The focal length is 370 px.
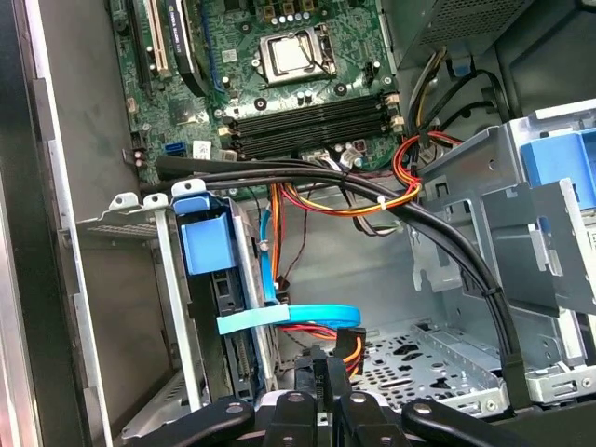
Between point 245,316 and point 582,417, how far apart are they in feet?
0.535

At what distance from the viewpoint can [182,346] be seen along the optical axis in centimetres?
18.7

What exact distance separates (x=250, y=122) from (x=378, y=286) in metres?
0.190

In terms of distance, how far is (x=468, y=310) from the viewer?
28.8 cm

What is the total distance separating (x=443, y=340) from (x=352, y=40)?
10.95 inches

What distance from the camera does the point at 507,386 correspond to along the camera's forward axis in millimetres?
175

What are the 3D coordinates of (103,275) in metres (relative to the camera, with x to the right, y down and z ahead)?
(-0.131, 0.032, 0.246)

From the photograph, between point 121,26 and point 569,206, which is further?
point 121,26

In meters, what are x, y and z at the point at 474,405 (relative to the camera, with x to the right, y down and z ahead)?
(0.084, 0.085, 0.174)

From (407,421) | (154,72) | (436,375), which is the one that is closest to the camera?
(407,421)

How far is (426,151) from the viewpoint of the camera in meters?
0.332

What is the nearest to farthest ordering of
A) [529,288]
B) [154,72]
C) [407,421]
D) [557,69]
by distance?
1. [407,421]
2. [529,288]
3. [557,69]
4. [154,72]

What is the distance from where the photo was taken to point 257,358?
197mm

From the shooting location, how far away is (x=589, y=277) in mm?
155

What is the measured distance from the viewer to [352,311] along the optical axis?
19.7cm

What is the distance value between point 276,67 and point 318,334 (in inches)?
9.44

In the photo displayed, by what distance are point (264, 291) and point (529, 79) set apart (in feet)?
0.947

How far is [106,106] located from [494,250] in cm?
31.0

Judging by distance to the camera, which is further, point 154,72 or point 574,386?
point 154,72

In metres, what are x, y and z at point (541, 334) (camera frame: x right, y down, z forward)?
(0.133, 0.058, 0.198)

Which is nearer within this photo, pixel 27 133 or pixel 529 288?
pixel 27 133

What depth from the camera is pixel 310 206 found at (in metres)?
0.261

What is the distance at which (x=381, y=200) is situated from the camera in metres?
0.246
